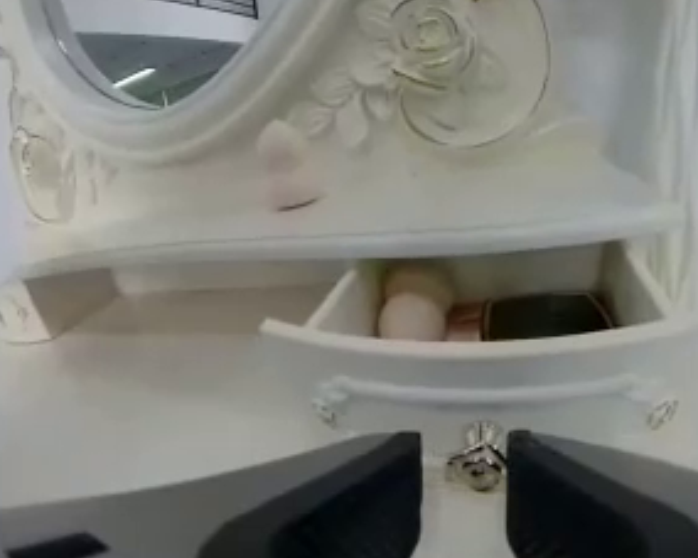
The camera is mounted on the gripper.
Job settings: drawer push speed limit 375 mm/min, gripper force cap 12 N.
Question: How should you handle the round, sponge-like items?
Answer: Grip them gently, since they look soft and could be squashed.

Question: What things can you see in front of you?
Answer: White vanity, mirror, open drawer, makeup sponges, dark item with coppery end, small pink object

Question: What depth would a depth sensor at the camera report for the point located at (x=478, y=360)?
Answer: 4.3 inches

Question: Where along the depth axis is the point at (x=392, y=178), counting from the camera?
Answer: 11.3 inches

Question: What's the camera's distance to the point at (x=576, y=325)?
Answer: 6.3 inches

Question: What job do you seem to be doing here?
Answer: Tidying makeup items at a vanity drawer

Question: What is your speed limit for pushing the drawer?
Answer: The drawer push speed limit is 375 mm/min.

